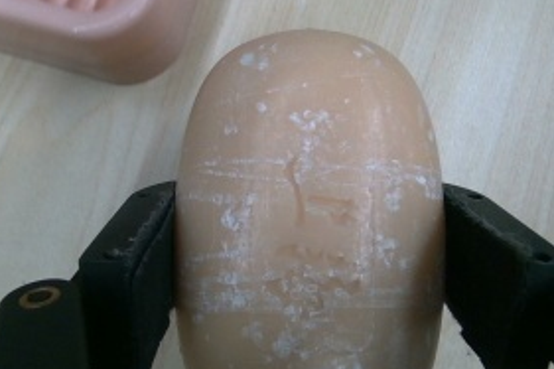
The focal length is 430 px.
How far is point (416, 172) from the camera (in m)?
0.080
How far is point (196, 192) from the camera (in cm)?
8.1
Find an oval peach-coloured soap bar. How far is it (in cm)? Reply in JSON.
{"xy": [310, 192], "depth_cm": 7.5}
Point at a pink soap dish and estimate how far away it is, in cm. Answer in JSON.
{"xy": [83, 10], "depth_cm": 11.7}
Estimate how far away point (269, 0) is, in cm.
15.0
